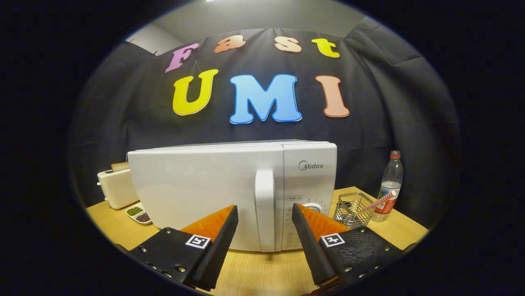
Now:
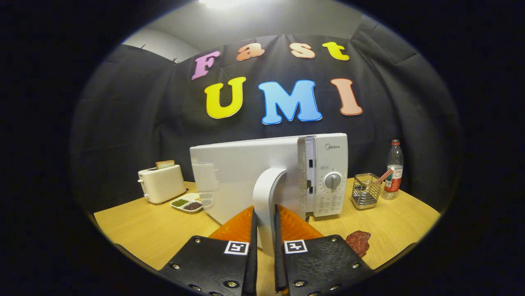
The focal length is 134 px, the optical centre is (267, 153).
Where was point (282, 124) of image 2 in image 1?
[253, 124]
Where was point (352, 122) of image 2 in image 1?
[337, 125]
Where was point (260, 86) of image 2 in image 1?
[232, 79]
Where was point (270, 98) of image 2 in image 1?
[242, 94]
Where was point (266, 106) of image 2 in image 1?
[237, 102]
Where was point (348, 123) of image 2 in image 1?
[331, 126]
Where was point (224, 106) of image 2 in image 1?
[190, 101]
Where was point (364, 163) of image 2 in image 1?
[347, 173]
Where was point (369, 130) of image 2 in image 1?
[355, 135]
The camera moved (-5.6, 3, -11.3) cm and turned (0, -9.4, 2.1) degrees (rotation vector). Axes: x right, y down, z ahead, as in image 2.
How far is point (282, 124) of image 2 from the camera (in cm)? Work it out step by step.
In image 1: (253, 124)
Lens distortion: small
Corrected for the turn = (253, 124) rotated by (0, 9.4, -2.1) degrees = (274, 124)
Parallax in x = 274 - 282 = -8 px, too small to triangulate
Depth by eye: about 73.0 cm
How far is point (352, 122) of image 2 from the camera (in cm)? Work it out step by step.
In image 1: (337, 125)
Lens distortion: too large to triangulate
Depth by eye: about 64.4 cm
